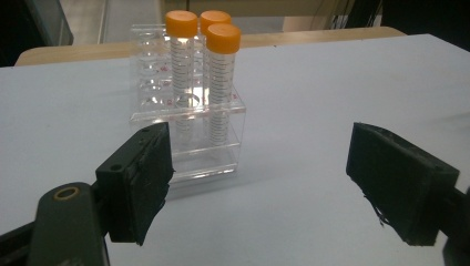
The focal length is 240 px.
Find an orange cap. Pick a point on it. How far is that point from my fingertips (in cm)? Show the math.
Where the fingertips would meet: pixel (256, 137), depth ≈ 11.2 cm
Orange cap: pixel (180, 19), depth ≈ 15.0 cm
Forward = object depth − fingertip depth = 15.0 − 11.2 = 3.8 cm
Right of the fingertips ≈ -4.4 cm
Down from the fingertips ≈ -7.3 cm
Straight-line distance = √(forward² + right² + down²) = √(3.8² + (-4.4)² + (-7.3)²) = 9.3 cm
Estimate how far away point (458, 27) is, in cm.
96.8
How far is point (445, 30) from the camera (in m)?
1.02
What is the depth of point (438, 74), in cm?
39.9
